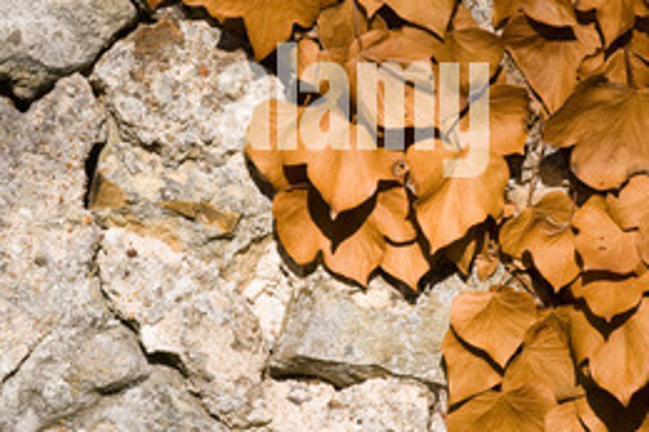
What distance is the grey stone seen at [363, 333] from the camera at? Maybe 88.9 cm.
